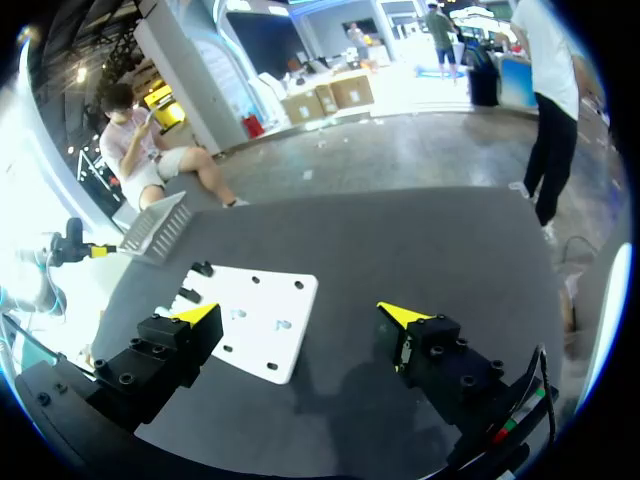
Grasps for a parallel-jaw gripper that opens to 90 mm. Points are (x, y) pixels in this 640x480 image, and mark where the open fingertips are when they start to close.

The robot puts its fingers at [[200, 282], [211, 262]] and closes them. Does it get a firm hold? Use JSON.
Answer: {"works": true}

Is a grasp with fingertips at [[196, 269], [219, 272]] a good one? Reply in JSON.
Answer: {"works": true}

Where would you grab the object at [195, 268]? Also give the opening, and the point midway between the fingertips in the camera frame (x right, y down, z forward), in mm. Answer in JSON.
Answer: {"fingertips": [[205, 281], [214, 263]], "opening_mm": 44, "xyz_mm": [-195, 79, 389]}

